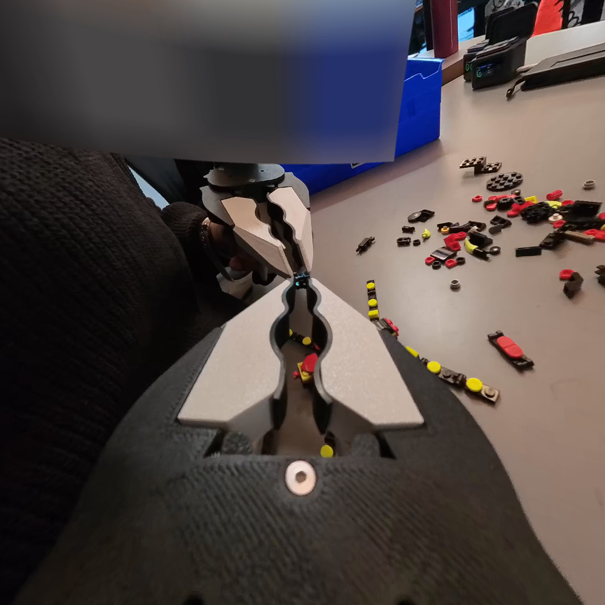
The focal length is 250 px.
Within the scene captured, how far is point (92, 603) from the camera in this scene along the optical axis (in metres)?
0.036

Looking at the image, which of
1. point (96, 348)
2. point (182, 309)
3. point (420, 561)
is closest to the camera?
point (420, 561)

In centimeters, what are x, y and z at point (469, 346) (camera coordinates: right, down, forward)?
(11.8, 3.1, 17.9)

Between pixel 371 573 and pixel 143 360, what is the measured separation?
0.599 feet

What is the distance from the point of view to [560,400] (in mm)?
138

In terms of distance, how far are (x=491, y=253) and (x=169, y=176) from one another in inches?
44.45

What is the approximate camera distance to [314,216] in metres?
0.445

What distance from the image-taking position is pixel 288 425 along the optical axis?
0.645 ft

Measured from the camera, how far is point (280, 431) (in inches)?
7.72

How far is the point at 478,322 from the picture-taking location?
0.617 feet

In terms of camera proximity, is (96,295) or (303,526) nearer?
(303,526)

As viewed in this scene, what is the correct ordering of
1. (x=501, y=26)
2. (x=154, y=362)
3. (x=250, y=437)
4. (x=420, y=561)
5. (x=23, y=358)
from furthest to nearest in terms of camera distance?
1. (x=501, y=26)
2. (x=154, y=362)
3. (x=23, y=358)
4. (x=250, y=437)
5. (x=420, y=561)

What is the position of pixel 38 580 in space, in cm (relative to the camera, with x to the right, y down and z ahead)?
(-4.3, 4.5, 4.1)

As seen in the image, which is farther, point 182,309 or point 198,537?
point 182,309

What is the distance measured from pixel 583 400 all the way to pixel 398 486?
0.157 meters

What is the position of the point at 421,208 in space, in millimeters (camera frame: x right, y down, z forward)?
(150, -119, 321)

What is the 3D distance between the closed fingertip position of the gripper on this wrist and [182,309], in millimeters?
142

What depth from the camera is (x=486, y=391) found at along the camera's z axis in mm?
151

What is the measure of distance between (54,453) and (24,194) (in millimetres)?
122

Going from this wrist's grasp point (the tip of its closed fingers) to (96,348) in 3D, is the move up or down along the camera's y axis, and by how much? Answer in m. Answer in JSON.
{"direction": "down", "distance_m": 0.040}

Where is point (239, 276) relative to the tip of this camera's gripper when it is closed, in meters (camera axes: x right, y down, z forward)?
(-0.084, -0.020, 0.184)

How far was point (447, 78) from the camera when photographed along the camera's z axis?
64.7cm

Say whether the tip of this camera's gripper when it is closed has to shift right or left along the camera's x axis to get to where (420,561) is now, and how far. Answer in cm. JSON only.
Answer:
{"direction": "right", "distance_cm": 1.9}

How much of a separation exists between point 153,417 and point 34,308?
0.104 m

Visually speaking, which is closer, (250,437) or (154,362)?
(250,437)

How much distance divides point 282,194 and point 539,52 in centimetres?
70.4

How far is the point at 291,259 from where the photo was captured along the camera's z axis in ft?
0.592
